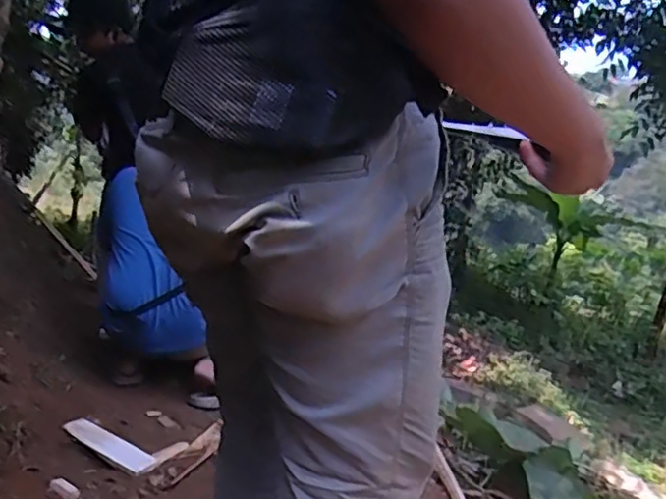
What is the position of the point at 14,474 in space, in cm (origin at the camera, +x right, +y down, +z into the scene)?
(-74.6, 52.8, 145.0)

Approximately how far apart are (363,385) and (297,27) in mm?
375

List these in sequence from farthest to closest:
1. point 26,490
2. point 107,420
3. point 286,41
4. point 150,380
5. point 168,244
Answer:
point 150,380 → point 107,420 → point 26,490 → point 168,244 → point 286,41

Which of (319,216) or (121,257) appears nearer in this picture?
(319,216)

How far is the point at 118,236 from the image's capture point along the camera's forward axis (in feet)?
7.121

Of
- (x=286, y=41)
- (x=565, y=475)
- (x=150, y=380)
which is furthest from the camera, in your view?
(x=150, y=380)

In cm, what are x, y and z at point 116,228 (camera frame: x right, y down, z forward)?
(-76.8, -7.5, 219.6)

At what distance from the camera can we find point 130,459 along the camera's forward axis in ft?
5.543

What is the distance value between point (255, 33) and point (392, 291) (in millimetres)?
285

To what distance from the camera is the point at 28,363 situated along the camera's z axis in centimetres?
191.1

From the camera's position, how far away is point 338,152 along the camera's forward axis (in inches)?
22.01

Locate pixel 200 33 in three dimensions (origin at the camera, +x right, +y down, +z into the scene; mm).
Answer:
(-121, -197, 566)

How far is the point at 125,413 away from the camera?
211.4cm

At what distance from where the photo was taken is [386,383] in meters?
0.678

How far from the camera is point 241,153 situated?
55.6 cm

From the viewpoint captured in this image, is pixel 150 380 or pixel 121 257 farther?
pixel 150 380

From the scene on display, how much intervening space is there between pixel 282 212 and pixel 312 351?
0.172 meters

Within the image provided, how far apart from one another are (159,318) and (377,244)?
1637mm

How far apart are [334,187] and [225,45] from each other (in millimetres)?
160

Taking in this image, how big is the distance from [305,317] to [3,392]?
1.319 m

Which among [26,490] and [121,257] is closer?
[26,490]

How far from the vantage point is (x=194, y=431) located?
6.077ft

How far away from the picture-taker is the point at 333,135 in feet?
1.799
